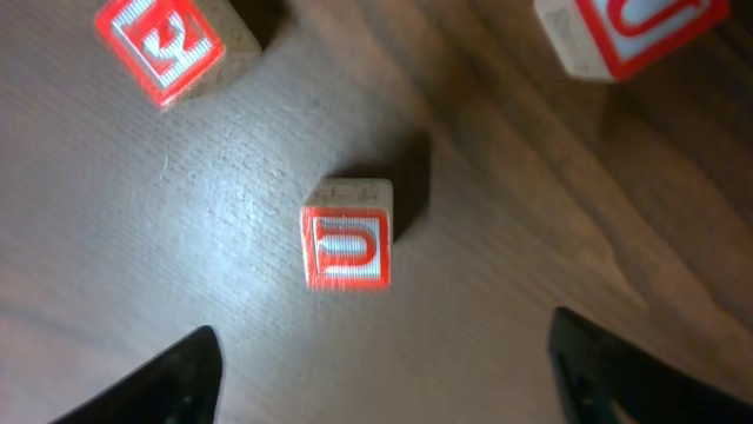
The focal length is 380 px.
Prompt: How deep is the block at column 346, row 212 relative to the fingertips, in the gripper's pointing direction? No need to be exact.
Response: about 4 cm

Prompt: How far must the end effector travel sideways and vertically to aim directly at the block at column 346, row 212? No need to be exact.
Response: left by 1 cm, up by 2 cm

